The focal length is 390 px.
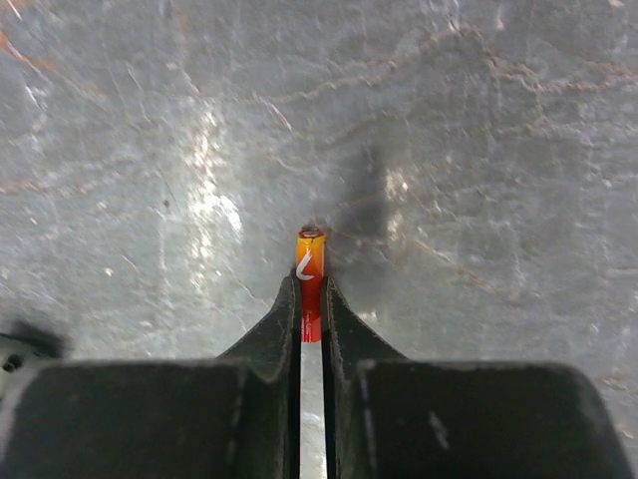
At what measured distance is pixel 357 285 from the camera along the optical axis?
0.500 feet

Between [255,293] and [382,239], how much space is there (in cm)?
5.4

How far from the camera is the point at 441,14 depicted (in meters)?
0.12

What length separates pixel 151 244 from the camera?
5.95 inches

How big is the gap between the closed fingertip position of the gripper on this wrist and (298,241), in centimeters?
2.0

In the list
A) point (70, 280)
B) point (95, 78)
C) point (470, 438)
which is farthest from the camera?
point (70, 280)

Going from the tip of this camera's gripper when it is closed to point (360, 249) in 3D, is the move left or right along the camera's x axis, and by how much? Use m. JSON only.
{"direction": "right", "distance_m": 0.019}

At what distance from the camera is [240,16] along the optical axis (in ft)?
0.41

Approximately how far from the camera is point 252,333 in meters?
0.09

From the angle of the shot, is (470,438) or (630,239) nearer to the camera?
(470,438)

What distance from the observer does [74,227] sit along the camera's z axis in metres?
0.15

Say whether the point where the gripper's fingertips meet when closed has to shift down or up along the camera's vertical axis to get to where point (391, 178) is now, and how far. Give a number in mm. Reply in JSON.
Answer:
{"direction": "up", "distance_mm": 40}

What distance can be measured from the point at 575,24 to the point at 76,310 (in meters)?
0.21

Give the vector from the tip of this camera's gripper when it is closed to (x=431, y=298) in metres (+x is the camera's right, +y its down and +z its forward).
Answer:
(0.047, 0.005, 0.003)

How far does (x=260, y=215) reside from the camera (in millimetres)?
145

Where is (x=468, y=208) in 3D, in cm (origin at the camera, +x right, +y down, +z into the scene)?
(5.5, -1.2, 14.1)

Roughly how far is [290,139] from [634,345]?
158 millimetres

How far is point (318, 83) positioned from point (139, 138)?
0.219 ft

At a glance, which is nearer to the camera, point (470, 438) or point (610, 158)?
point (470, 438)

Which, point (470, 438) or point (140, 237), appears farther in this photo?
point (140, 237)

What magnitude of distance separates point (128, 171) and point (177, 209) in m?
0.02

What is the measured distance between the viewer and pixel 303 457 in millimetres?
180

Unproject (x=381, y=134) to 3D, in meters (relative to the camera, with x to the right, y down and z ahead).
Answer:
(0.022, -0.037, 0.135)

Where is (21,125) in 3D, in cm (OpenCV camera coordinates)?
(-10.7, -4.1, 13.9)

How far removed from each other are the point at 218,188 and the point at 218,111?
0.088 feet

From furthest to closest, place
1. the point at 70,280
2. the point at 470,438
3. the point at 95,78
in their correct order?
the point at 70,280 > the point at 95,78 > the point at 470,438

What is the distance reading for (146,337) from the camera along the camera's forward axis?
0.538ft
